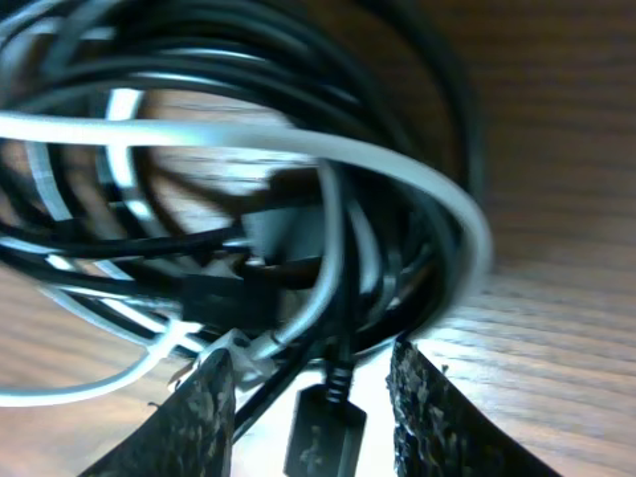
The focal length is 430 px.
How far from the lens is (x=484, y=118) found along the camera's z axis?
81mm

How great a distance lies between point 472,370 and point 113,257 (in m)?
0.090

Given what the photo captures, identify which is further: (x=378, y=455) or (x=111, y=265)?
(x=378, y=455)

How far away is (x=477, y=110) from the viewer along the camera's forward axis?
0.081m

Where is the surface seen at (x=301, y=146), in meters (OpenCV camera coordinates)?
(-0.003, -0.015, 0.069)

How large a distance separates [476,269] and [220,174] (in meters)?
0.060

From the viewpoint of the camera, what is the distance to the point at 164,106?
0.307ft

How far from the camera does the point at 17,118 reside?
0.077 m

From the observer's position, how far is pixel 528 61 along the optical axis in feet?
0.248

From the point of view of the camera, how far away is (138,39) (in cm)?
8.3

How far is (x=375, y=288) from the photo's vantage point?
0.294 ft

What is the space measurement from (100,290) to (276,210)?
4.6 cm

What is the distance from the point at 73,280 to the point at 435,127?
3.38 inches

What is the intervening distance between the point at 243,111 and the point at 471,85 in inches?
1.78

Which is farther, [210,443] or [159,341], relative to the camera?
[159,341]

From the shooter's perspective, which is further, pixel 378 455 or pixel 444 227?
pixel 378 455

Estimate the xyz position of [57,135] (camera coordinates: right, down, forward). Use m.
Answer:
(-0.047, -0.018, 0.075)

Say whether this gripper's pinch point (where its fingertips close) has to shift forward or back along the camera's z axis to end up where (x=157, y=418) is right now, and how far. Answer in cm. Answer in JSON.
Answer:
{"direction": "back", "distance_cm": 3.0}

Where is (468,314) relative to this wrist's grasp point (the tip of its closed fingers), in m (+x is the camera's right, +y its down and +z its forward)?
(0.038, -0.017, 0.006)

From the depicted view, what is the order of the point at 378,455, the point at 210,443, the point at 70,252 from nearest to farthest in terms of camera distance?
the point at 210,443
the point at 70,252
the point at 378,455

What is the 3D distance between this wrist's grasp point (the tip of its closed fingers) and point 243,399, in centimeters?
1.5

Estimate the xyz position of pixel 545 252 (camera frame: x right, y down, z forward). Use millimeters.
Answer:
(47, 3, 90)

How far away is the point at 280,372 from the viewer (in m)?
0.094

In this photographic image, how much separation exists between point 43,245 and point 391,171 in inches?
3.04

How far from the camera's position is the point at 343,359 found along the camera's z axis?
8.9 centimetres

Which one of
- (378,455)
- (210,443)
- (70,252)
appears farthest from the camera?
(378,455)

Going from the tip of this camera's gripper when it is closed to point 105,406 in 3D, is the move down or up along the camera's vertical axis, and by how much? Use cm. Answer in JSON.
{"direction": "down", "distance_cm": 2.4}
